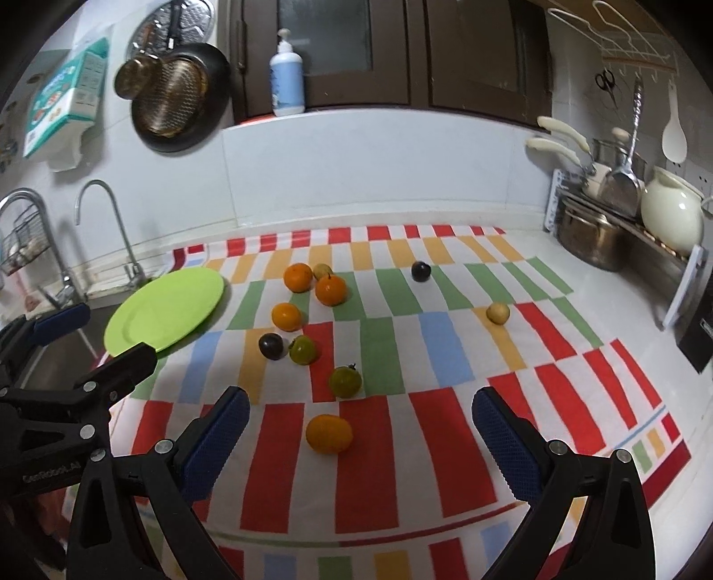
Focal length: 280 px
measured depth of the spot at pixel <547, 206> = 54.7 centimeters
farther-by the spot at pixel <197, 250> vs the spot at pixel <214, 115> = 14.7 centimeters
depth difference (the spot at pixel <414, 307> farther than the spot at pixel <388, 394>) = 10.0 centimeters
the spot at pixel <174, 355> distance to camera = 27.7 centimeters
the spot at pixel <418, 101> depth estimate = 44.8 centimeters
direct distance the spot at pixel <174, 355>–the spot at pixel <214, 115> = 40.4 centimeters
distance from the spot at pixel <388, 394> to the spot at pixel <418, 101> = 55.7 centimeters
